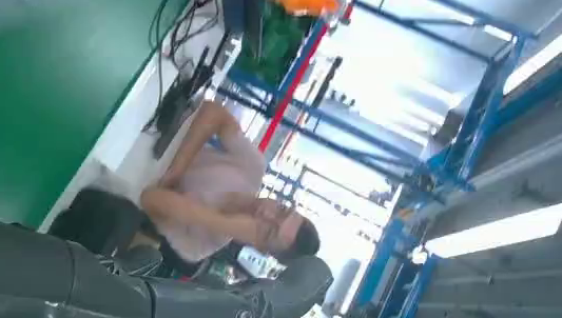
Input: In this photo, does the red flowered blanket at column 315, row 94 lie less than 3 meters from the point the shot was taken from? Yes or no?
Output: Red flowered blanket not visible
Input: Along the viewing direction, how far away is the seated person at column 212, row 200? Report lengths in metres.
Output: 1.52 meters
